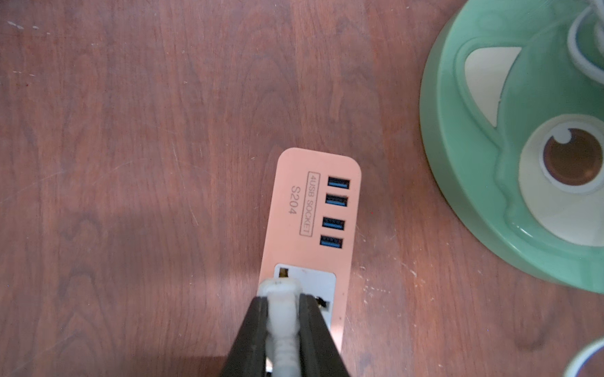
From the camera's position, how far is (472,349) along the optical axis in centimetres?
16.8

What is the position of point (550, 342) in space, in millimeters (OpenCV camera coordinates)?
(167, 97, 173)

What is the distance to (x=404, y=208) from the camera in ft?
0.566

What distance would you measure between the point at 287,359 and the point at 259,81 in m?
0.167

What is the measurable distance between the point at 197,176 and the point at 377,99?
146mm

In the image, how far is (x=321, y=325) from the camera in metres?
0.078

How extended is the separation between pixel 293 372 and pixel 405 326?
127 mm

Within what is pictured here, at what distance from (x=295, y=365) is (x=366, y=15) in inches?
8.74

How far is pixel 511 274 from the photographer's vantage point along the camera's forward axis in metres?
0.175

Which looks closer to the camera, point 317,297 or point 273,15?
point 317,297

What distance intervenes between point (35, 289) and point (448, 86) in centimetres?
30.6

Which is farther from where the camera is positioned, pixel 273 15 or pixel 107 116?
pixel 273 15

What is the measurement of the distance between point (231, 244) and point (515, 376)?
208 mm

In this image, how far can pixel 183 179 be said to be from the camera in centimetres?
16.3

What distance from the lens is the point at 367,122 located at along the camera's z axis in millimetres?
177

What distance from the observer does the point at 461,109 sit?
15.8 cm

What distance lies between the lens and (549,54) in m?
0.158

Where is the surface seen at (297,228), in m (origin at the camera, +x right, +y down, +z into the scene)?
(-0.004, 0.026, 0.165)

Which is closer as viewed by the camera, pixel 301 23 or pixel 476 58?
pixel 476 58

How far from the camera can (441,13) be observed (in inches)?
7.55

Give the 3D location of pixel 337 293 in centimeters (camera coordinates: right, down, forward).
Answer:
(2.3, 6.7, 16.3)
